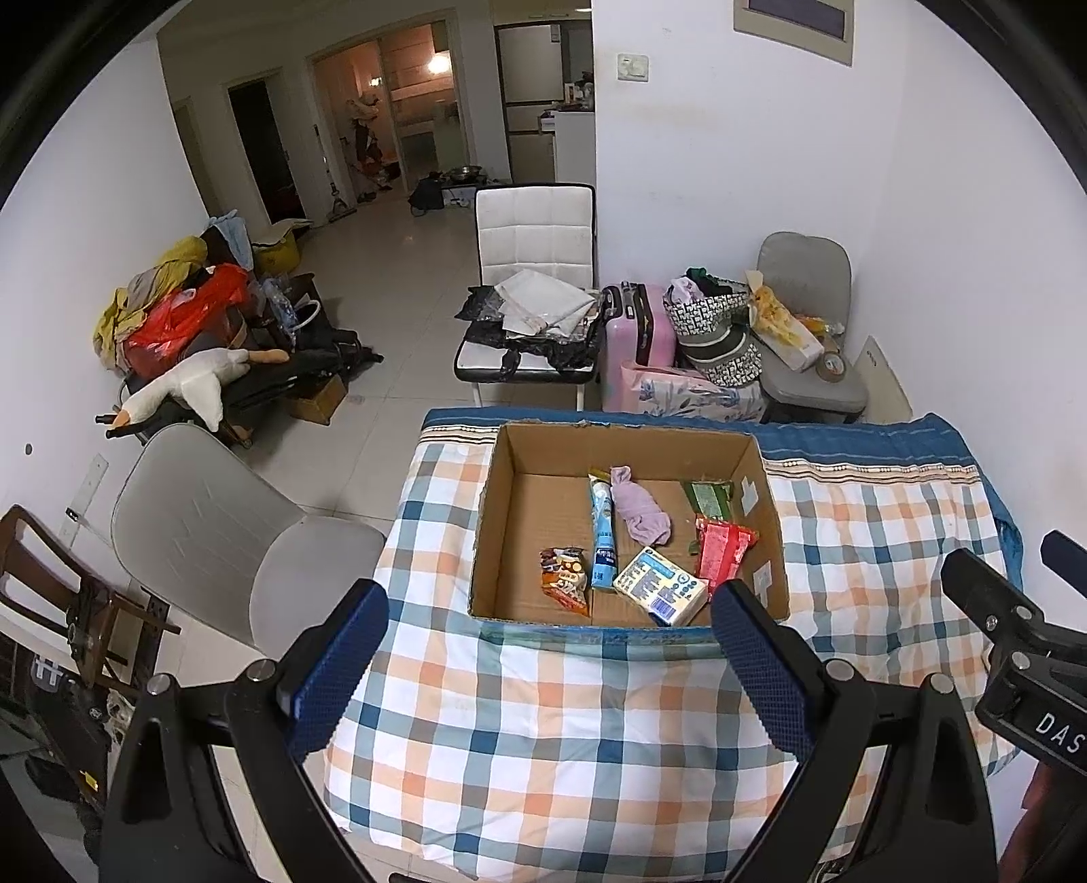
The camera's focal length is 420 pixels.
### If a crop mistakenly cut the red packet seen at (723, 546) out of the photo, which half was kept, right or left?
left

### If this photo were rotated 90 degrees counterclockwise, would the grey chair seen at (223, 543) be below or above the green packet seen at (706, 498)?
below

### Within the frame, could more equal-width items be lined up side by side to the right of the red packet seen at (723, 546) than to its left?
no

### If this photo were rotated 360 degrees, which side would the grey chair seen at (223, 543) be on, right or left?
left

